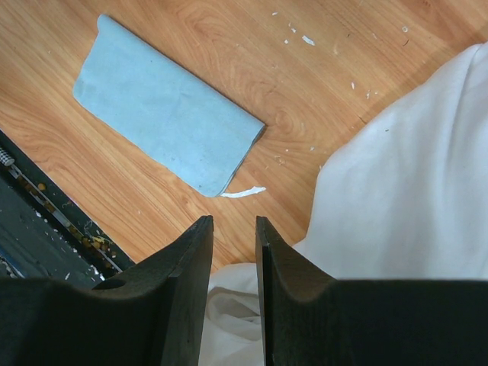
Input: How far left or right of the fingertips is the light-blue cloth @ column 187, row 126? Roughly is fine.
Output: 35 millimeters to the left
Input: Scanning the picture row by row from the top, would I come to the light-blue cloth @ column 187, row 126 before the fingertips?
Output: yes
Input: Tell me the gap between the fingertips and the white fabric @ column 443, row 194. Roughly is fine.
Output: around 89 millimeters
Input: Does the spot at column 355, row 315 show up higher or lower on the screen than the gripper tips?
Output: lower
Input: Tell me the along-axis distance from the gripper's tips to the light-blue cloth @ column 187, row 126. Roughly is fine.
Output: around 95 millimeters
